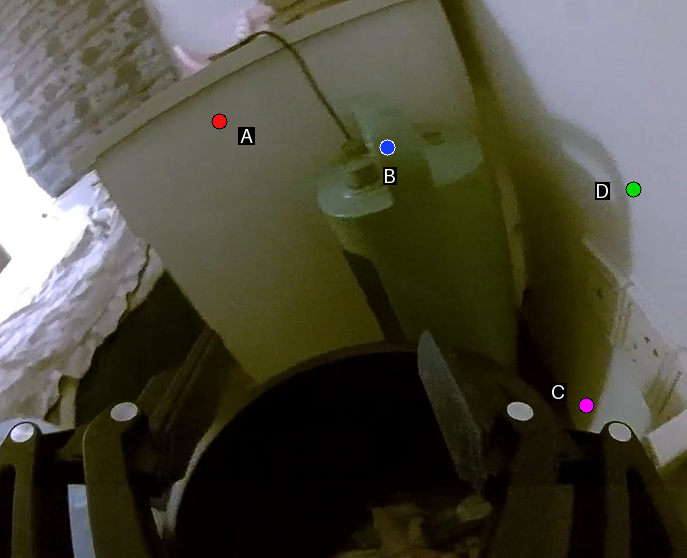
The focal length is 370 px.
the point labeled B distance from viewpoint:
28.1 cm
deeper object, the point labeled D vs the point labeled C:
The point labeled C
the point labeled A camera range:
44.7 cm
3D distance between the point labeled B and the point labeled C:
46.0 cm
